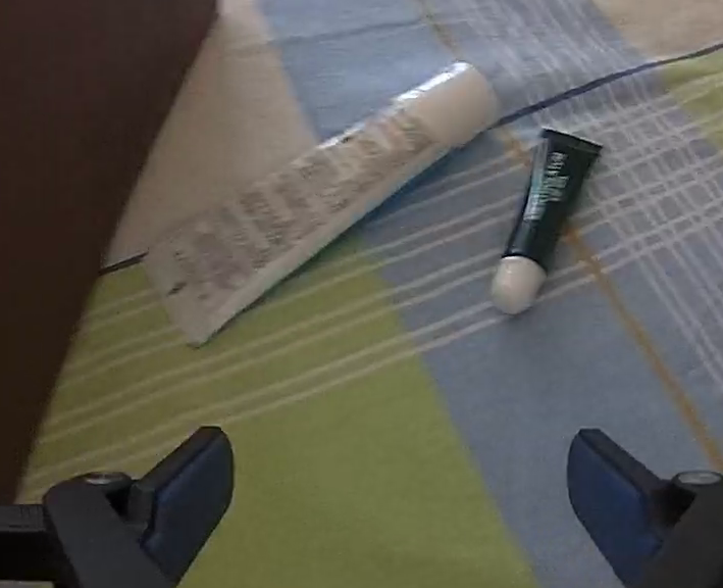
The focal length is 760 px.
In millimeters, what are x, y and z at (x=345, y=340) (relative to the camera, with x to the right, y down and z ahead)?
(-6, 15, 254)

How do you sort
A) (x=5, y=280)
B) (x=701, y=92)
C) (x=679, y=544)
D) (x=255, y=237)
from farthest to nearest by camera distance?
(x=701, y=92)
(x=255, y=237)
(x=5, y=280)
(x=679, y=544)

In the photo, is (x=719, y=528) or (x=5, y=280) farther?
(x=5, y=280)

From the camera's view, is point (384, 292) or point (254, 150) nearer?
point (384, 292)

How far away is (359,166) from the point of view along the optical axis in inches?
10.36

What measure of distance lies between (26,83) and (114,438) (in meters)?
0.117

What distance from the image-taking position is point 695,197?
26.9 cm

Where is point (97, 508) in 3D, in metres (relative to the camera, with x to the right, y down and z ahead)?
(-0.035, 0.028, 0.092)

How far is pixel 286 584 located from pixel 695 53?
0.903 feet

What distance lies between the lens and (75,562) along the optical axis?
7.8cm

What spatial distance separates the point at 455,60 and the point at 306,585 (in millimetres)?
215

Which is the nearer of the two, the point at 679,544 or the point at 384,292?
the point at 679,544

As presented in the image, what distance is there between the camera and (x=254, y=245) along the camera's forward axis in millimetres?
264

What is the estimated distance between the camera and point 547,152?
0.905ft

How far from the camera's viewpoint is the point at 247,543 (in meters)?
0.222

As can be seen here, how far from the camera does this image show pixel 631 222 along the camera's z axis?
0.267 metres

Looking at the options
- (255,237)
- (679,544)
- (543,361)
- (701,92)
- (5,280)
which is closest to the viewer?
(679,544)

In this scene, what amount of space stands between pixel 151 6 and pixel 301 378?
0.150 meters

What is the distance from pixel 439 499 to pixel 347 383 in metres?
0.048

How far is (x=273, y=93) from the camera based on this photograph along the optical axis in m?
0.308

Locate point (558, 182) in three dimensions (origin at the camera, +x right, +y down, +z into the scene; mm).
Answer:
(71, -40, 266)

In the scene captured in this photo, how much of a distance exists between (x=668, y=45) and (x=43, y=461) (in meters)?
0.306

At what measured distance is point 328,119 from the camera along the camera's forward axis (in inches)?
11.74
